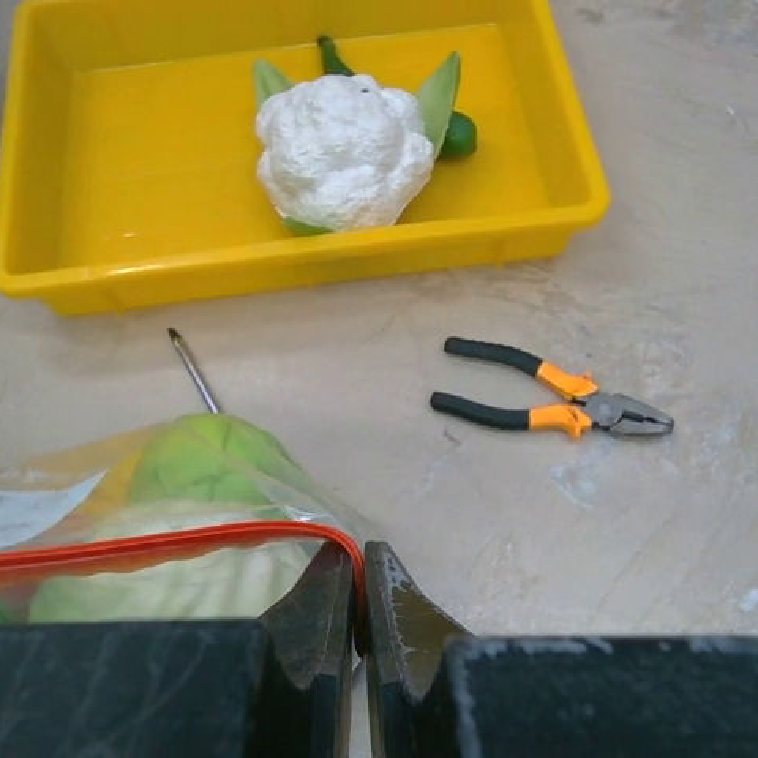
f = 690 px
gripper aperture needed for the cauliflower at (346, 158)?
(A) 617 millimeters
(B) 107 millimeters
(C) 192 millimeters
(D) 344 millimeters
(B) 107 millimeters
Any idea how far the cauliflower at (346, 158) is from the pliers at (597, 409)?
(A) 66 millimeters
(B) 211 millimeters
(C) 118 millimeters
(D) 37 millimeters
(B) 211 millimeters
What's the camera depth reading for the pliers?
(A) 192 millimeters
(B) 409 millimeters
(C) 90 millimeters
(B) 409 millimeters
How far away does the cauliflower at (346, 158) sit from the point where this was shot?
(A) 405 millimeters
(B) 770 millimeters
(A) 405 millimeters
